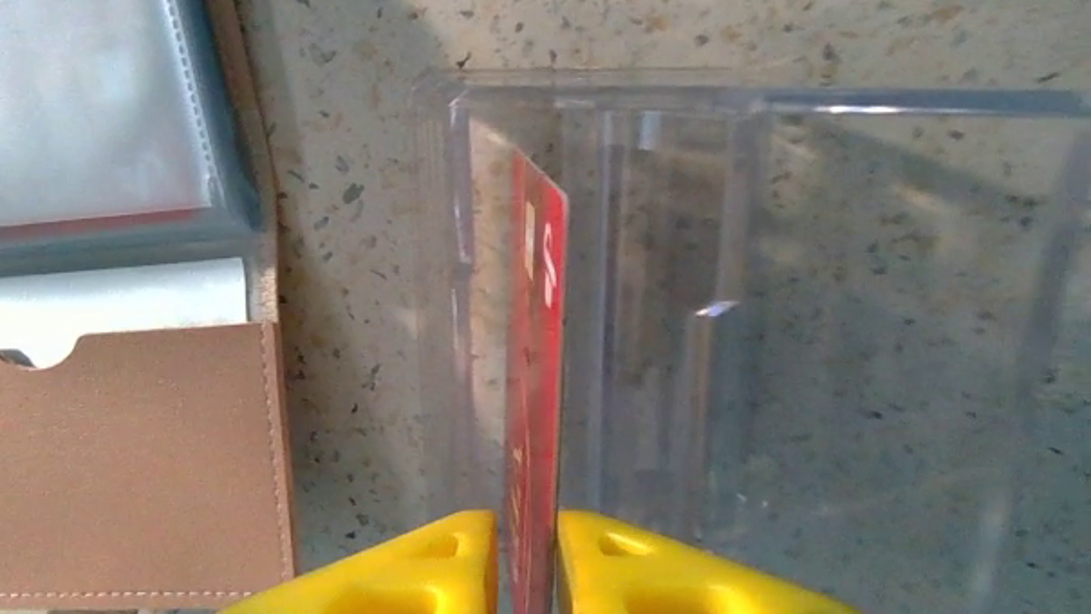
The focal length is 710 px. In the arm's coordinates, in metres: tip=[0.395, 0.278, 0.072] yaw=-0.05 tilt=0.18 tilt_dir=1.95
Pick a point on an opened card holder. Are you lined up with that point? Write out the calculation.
Opened card holder: at (107, 455)
Where the gripper would land: (546, 366)
Error right in the picture ≈ -0.092 m
Error up in the picture ≈ -0.016 m
Picture right, in the arm's axes = (cos(yaw), sin(yaw)) = (cos(-0.05), sin(-0.05)) = (0.999, -0.050)
Picture up, in the arm's axes = (-sin(yaw), cos(yaw)) = (0.050, 0.999)
Move = error right * picture right + error up * picture up = -0.092 * (0.999, -0.050) + (-0.016) * (0.050, 0.999) = (-0.093, -0.011) m
Target = tip + move = (0.395, 0.278) + (-0.093, -0.011) = (0.302, 0.267) m
Distance to move = sqrt((-0.093)^2 + (-0.011)^2) = 0.094 m
Lined up (within 0.02 m)? 0.094 >= 0.02, so no
